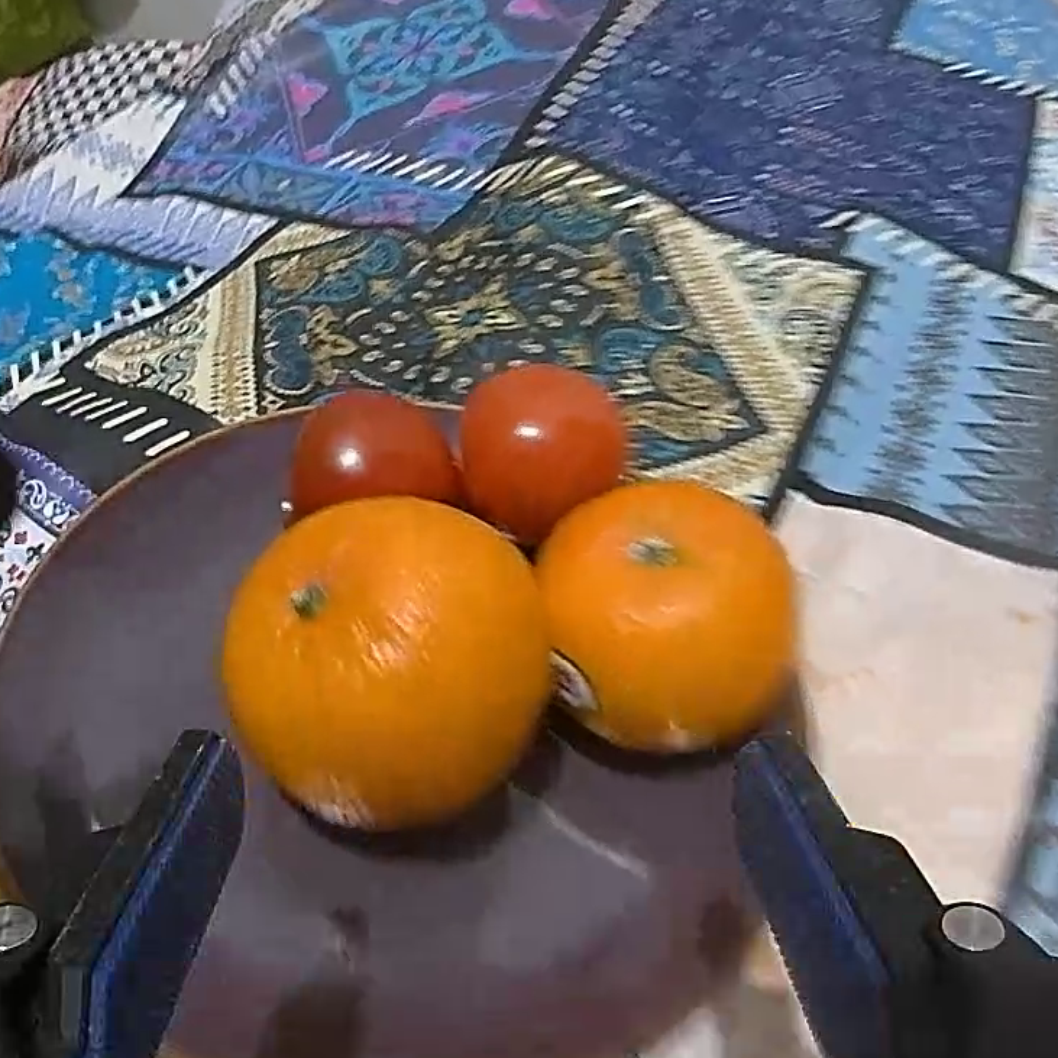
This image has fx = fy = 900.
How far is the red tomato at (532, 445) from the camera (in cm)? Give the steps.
Actual size ≈ 4.4 cm
Endpoints: (468, 494), (605, 390)
Size in pixels = √((605 - 468)² + (494 - 390)²) = 172 px
Distance = focal length × actual size / size in pixels = 900 × 4.4 / 172 = 23.0 cm
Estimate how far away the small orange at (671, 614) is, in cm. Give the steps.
Actual size ≈ 6.0 cm
Endpoints: (649, 480), (694, 749)
Size in pixels = √((694 - 649)² + (749 - 480)²) = 273 px
Distance = focal length × actual size / size in pixels = 900 × 6.0 / 273 = 19.8 cm
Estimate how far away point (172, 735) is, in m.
0.200
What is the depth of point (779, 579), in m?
0.189
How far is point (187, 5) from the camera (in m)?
1.339
